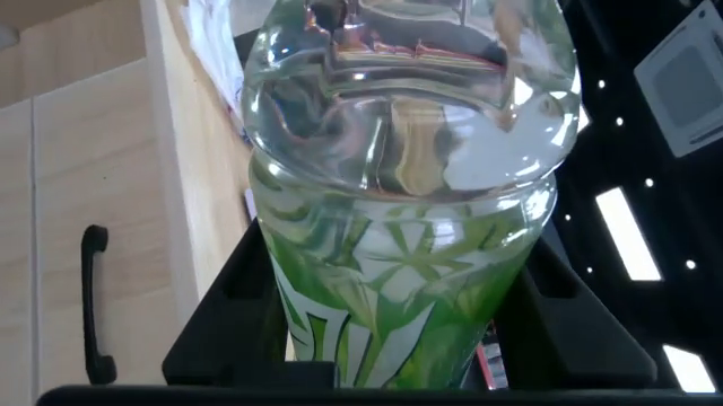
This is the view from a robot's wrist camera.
I need to know which of the spot at (179, 252) and the spot at (67, 151) is farther from the camera. -> The spot at (67, 151)
Range to the spot at (24, 219)? -> 14 inches
What distance is the spot at (175, 120) from the camera at? -> 14 inches
Could you check if the spot at (167, 241) is closer to the camera than 26 inches? -> Yes
Compute the depth of the spot at (38, 276) in camera coordinates. -> 13 inches
Please tell me the depth of the spot at (189, 303) as seen from the camera. -> 12 inches
